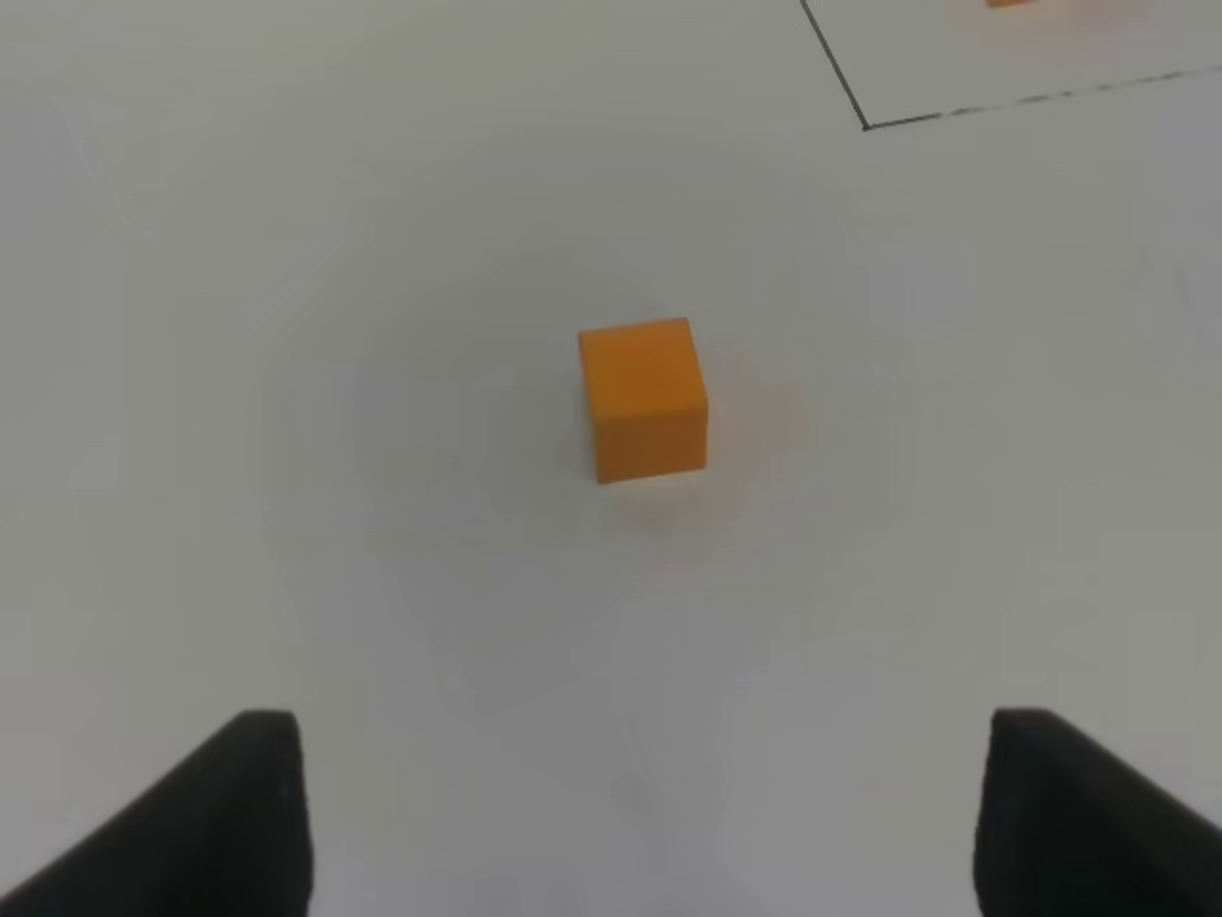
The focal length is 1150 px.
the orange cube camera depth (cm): 37.3
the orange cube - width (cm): 3.9
